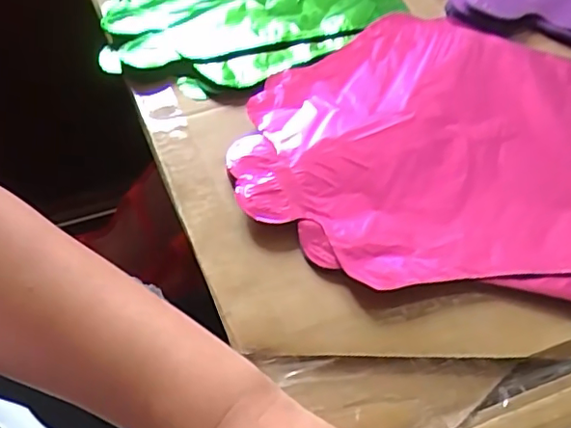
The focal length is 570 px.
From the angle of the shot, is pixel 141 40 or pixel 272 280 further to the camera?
pixel 141 40

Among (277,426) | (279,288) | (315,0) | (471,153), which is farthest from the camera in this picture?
(315,0)

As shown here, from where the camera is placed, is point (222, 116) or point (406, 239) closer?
point (406, 239)

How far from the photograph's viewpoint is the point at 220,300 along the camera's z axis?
0.307 m

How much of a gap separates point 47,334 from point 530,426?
22.3cm

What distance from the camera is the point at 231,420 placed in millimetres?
227

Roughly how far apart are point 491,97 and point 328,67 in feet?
0.370

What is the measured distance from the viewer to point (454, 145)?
38.8 cm

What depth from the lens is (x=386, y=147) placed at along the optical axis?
37.7cm

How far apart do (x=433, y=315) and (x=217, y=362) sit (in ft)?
0.411

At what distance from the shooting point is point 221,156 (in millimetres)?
374

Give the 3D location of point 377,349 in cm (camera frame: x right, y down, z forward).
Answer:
(4.5, 6.8, 29.9)

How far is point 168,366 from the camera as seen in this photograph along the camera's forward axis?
0.774ft

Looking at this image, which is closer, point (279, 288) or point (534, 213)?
point (279, 288)

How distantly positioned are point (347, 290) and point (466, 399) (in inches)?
2.96

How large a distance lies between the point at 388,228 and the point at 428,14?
0.238m

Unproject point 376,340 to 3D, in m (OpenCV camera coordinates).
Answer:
(0.045, 0.065, 0.301)

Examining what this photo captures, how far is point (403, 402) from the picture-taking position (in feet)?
0.944

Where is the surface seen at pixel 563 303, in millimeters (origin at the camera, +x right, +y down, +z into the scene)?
(140, 46, 319)

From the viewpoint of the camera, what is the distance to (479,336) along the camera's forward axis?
306 mm

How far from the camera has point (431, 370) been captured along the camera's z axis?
0.973 feet

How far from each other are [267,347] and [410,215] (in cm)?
11.7

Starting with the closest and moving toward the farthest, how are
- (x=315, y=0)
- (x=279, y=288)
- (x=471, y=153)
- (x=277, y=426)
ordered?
(x=277, y=426) → (x=279, y=288) → (x=471, y=153) → (x=315, y=0)
